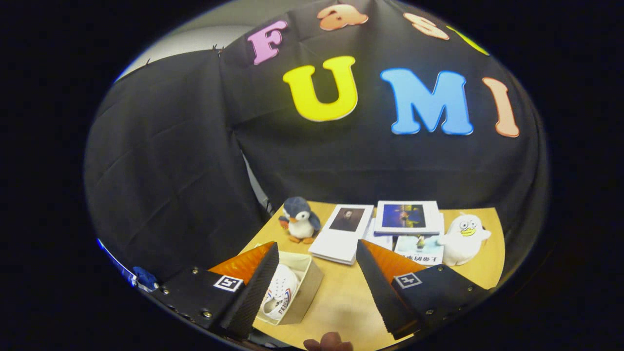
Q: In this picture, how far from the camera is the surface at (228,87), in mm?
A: roughly 747mm
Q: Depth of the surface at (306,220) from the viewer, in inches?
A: roughly 23in
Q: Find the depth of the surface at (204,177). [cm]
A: roughly 81cm
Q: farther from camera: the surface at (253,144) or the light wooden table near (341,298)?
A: the surface at (253,144)
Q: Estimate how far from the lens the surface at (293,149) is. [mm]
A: roughly 841mm
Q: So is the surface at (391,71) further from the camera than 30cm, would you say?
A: yes
